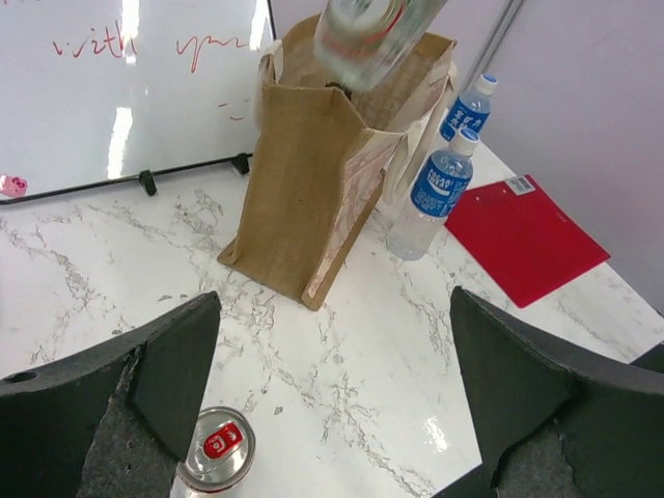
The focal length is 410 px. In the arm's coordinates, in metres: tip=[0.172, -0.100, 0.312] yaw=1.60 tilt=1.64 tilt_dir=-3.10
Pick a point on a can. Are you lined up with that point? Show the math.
Can: pixel (222, 450)
Going straight down, the gripper lands at: (246, 497)
Error right in the image: about -0.029 m
Error up in the image: about -0.003 m
Image right, in the arm's axes = (cos(yaw), sin(yaw)) = (cos(1.60), sin(1.60)) = (-0.029, 1.000)
Image up, in the arm's axes = (-sin(yaw), cos(yaw)) = (-1.000, -0.029)
Move = error right * image right + error up * image up = -0.029 * (-0.029, 1.000) + (-0.003) * (-1.000, -0.029) = (0.004, -0.029) m
Goal = tip + move = (0.172, -0.100) + (0.004, -0.029) = (0.176, -0.129) m
Length of the move = sqrt(0.004^2 + (-0.029)^2) = 0.029 m
Lined up (within 0.02 m)? 0.029 >= 0.02, so no
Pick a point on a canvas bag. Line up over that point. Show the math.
Canvas bag: pixel (326, 149)
Going straight down, the gripper lands at: (246, 497)
Error right in the image: about 0.017 m
Error up in the image: about 0.250 m
Image right, in the arm's axes = (cos(yaw), sin(yaw)) = (cos(1.60), sin(1.60)) = (-0.029, 1.000)
Image up, in the arm's axes = (-sin(yaw), cos(yaw)) = (-1.000, -0.029)
Move = error right * image right + error up * image up = 0.017 * (-0.029, 1.000) + 0.250 * (-1.000, -0.029) = (-0.250, 0.010) m
Goal = tip + move = (0.172, -0.100) + (-0.250, 0.010) = (-0.078, -0.090) m
Length of the move = sqrt((-0.250)^2 + 0.010^2) = 0.250 m
Lined up before moving (within 0.02 m)? 0.250 >= 0.02, so no
